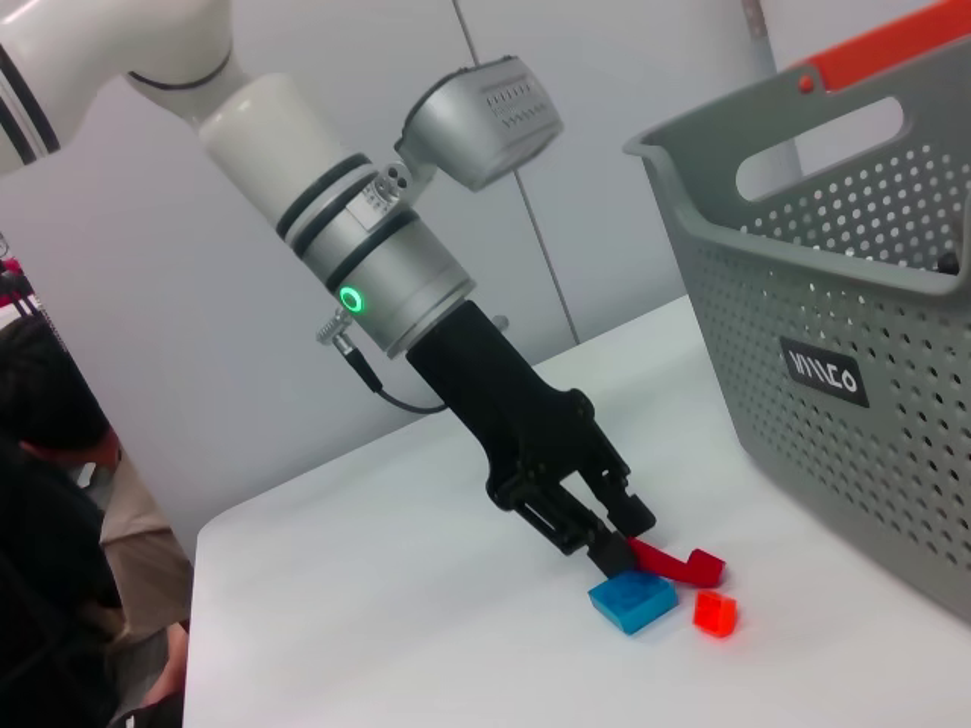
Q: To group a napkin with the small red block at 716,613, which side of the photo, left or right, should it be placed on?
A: Right.
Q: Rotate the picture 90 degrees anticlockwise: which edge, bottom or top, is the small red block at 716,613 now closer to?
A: Top.
